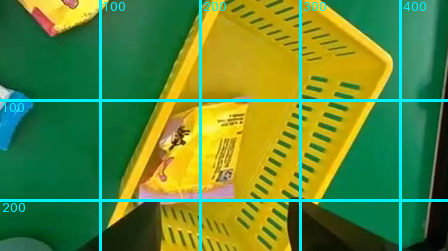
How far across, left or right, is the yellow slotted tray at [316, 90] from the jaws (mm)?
Maybe 73 mm to the right.
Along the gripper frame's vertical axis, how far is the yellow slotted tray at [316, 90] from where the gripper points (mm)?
21 mm up in the wrist view.
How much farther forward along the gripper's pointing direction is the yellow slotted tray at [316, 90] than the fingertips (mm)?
The yellow slotted tray at [316, 90] is 135 mm ahead.
